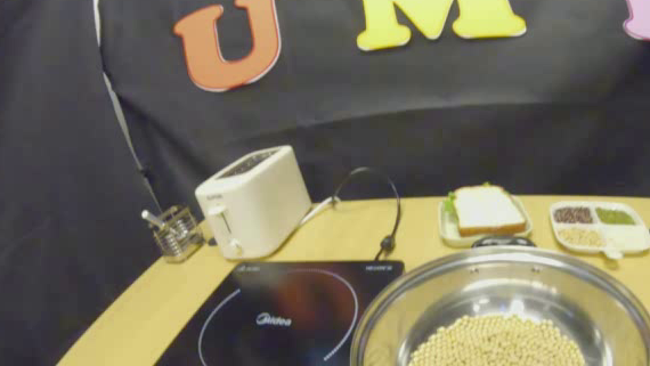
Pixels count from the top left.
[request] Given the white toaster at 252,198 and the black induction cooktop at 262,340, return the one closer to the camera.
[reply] The black induction cooktop
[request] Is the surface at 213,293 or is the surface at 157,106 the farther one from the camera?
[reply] The surface at 157,106
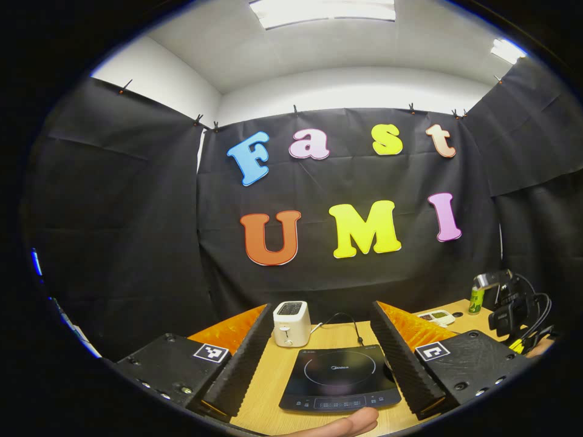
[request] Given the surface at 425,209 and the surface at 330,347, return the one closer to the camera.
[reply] The surface at 330,347
